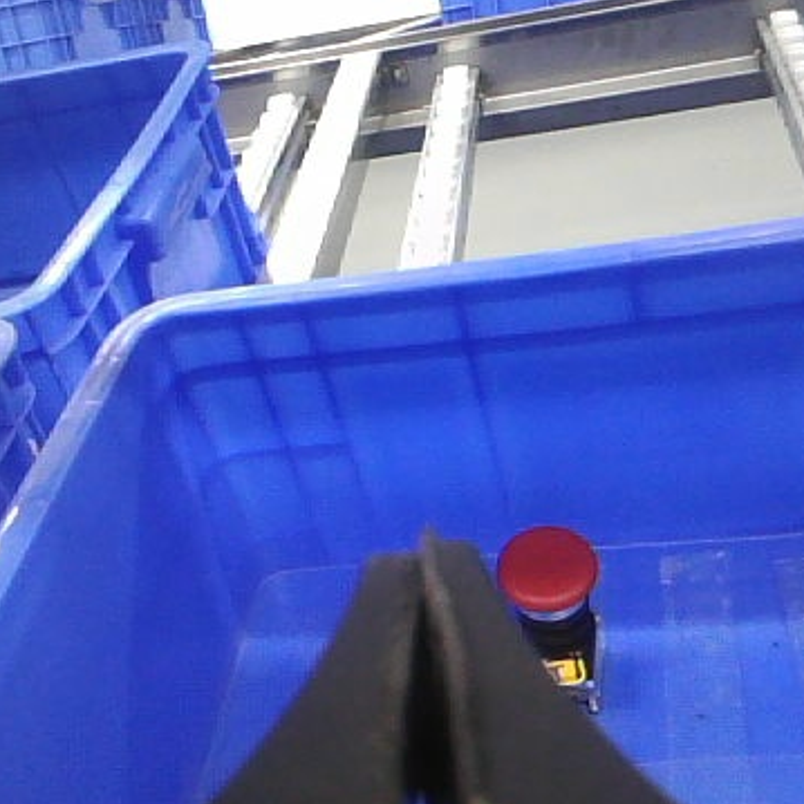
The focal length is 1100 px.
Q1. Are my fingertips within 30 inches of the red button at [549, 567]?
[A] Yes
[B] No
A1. [A]

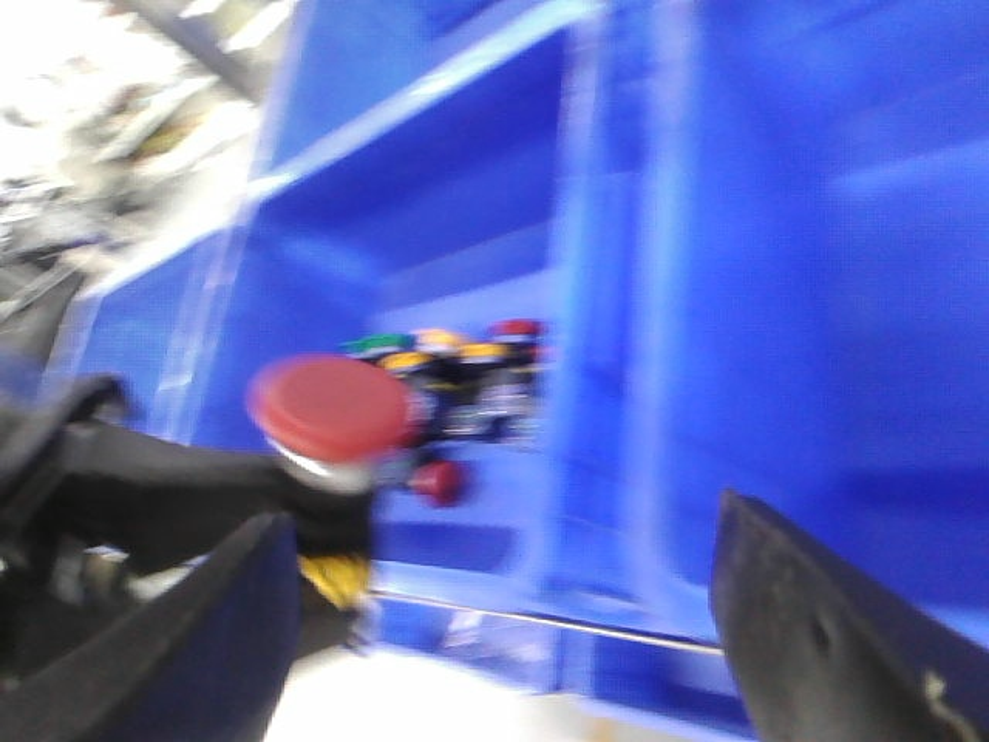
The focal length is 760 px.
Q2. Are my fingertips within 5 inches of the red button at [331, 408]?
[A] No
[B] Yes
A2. [B]

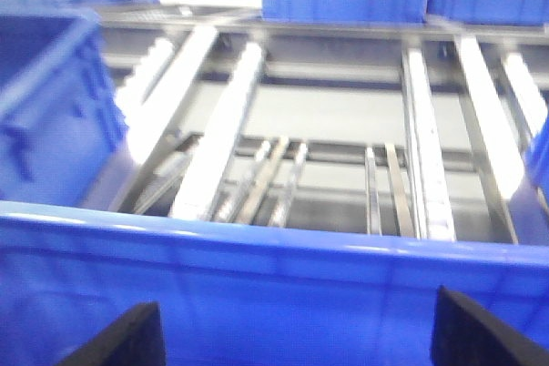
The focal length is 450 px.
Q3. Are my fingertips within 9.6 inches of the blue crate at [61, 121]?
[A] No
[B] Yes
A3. [A]

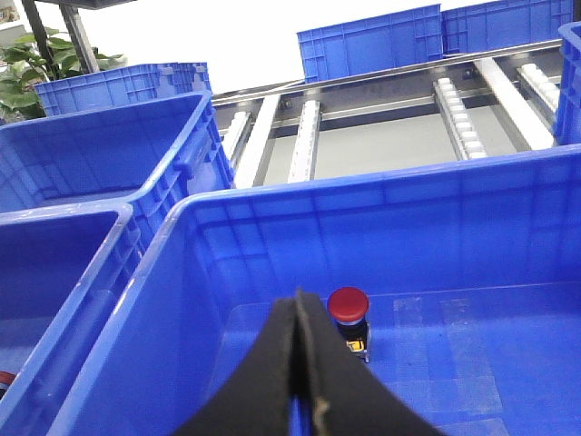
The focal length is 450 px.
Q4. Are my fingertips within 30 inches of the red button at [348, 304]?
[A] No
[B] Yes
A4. [B]

